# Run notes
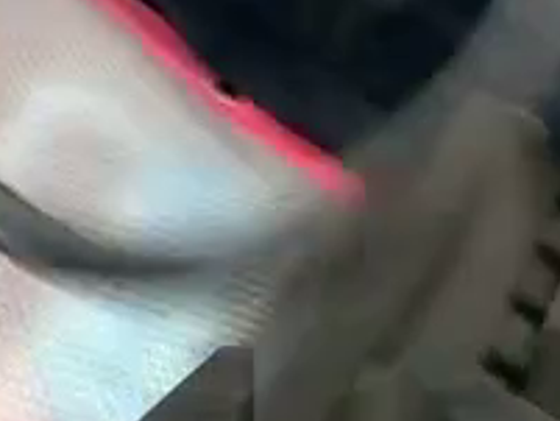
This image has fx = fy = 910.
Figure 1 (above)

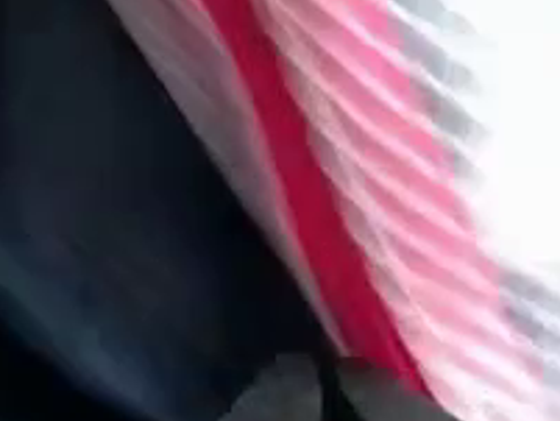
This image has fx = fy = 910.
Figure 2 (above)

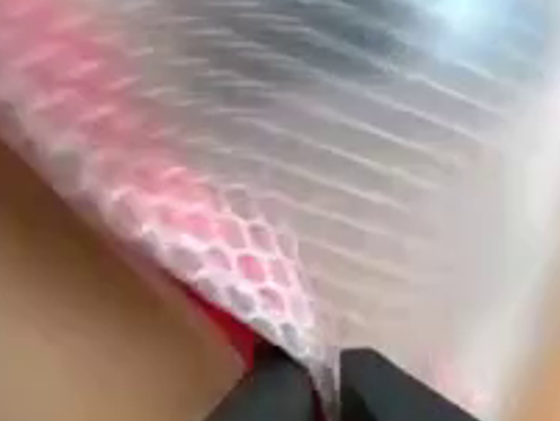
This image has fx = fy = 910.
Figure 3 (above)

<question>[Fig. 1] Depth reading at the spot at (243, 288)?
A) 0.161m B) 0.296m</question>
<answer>B</answer>
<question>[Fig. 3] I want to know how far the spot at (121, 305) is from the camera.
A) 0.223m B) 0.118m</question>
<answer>B</answer>
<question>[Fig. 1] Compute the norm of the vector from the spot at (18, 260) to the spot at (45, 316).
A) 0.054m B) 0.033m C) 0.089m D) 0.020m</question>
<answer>D</answer>
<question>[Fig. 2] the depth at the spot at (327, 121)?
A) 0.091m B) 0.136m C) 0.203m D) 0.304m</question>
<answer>A</answer>
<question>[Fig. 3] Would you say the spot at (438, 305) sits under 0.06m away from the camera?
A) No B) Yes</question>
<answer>A</answer>
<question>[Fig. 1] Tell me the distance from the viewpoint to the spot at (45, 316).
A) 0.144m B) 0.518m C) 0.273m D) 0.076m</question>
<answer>C</answer>
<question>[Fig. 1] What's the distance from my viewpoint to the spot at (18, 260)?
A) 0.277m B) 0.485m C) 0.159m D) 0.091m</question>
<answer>A</answer>
